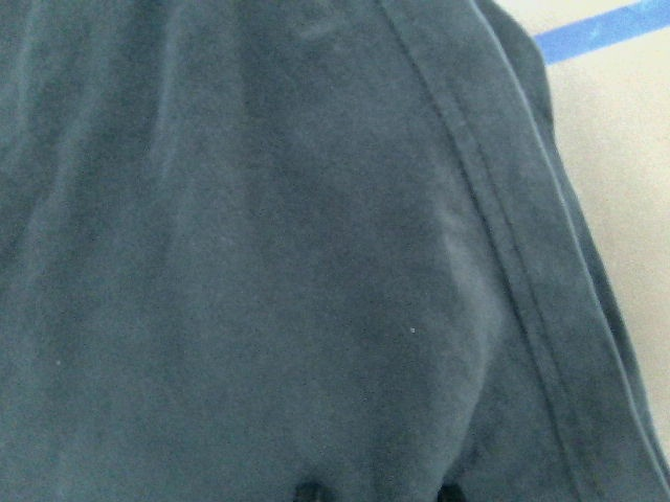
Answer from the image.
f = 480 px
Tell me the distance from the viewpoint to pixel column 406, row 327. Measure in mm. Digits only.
134

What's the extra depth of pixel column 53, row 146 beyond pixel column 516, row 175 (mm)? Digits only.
24

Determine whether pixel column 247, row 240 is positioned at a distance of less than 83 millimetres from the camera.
no

